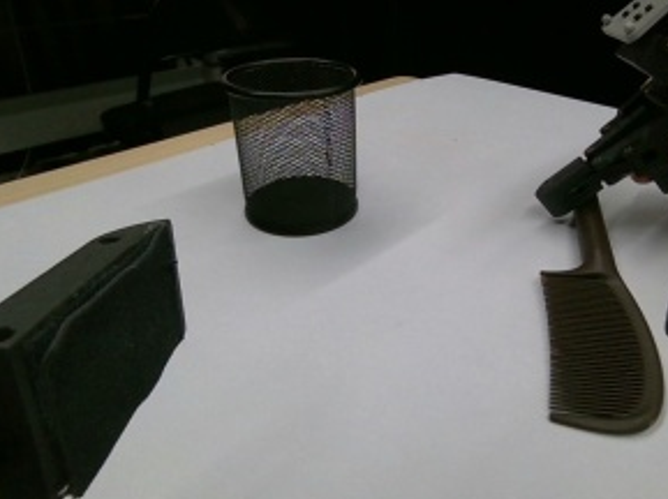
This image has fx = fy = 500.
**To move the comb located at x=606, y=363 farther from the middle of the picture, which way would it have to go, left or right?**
right

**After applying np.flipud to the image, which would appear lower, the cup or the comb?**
the cup

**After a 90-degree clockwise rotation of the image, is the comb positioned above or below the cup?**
below

